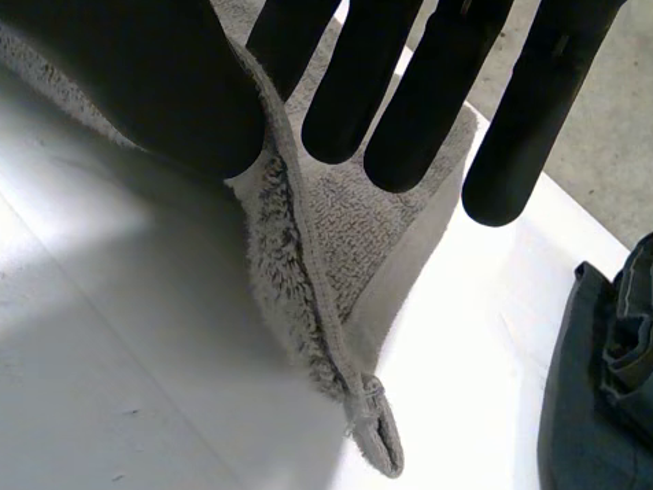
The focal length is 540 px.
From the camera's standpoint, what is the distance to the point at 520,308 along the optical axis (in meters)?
0.299

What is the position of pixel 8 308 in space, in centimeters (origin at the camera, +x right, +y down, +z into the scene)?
(-7.6, 1.5, 13.0)

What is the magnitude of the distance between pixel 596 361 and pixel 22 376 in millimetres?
253

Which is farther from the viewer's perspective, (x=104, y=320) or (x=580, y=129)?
(x=580, y=129)

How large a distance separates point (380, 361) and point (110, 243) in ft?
0.337

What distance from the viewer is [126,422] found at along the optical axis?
0.128m

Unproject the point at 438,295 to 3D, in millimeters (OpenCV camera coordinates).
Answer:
(52, 23, 254)

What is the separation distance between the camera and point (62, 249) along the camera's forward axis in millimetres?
148

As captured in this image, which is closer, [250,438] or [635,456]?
[250,438]

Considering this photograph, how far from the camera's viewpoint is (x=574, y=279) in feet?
1.268

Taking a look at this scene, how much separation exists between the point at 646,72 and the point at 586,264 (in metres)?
0.272

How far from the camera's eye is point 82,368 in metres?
0.131

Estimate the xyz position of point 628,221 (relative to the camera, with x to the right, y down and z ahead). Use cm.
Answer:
(32.4, -2.5, 57.5)

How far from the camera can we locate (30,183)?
0.153 meters

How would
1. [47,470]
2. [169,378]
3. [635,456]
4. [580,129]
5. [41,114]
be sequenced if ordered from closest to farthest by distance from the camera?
[47,470] → [169,378] → [41,114] → [635,456] → [580,129]

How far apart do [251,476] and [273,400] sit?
2.2cm

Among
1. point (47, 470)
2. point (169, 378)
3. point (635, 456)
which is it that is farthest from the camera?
point (635, 456)

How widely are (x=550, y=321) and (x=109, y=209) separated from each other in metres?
0.249

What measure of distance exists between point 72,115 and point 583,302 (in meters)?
0.299

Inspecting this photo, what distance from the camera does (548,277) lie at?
35.6cm

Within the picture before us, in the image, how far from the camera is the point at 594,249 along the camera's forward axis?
489mm

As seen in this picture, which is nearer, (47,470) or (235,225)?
(47,470)

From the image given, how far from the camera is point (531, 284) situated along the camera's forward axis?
33.0 cm
